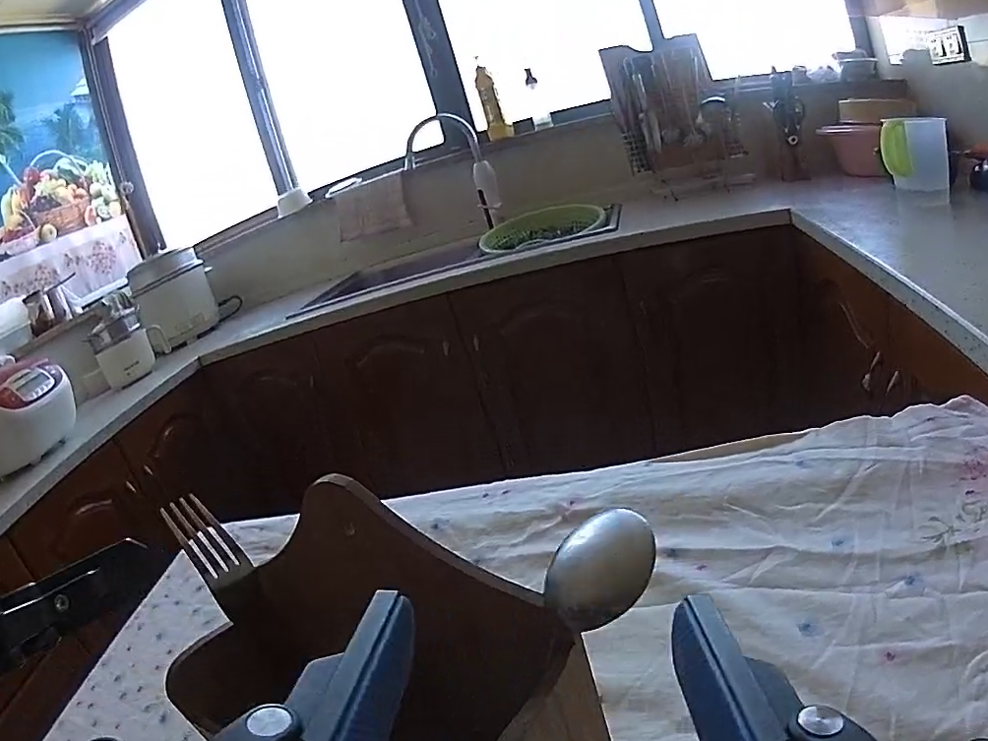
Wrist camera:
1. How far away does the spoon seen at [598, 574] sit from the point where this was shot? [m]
About 0.156 m.
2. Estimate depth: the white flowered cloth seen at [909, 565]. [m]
About 0.304 m.
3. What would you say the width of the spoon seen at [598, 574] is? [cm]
About 3.4 cm.
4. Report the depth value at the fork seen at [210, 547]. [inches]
About 8.6 in.
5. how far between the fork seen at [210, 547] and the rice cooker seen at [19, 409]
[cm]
About 114.6 cm.
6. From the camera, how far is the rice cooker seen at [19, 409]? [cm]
About 89.5 cm.
